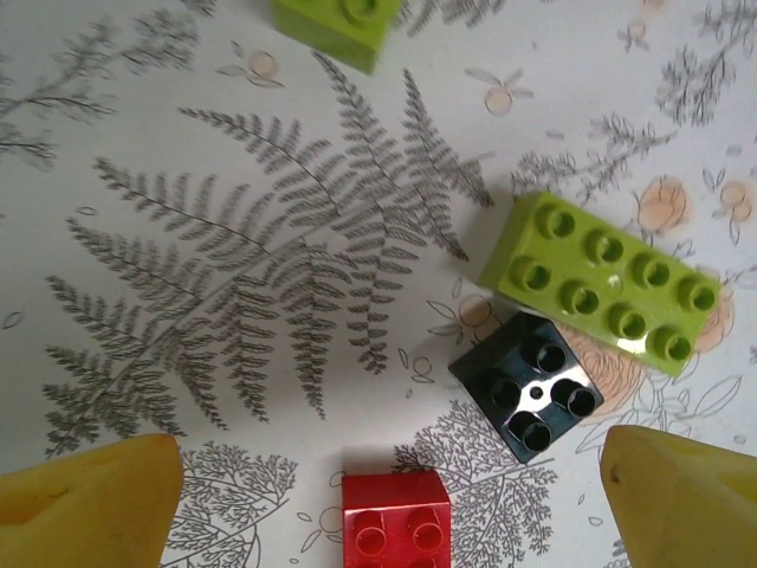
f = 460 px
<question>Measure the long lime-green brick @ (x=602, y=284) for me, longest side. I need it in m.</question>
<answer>Maybe 0.07 m.</answer>
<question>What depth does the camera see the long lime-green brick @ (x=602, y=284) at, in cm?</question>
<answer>It's about 13 cm away.</answer>
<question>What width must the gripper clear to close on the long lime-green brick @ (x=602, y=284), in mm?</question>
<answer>My estimate is 31 mm.</answer>
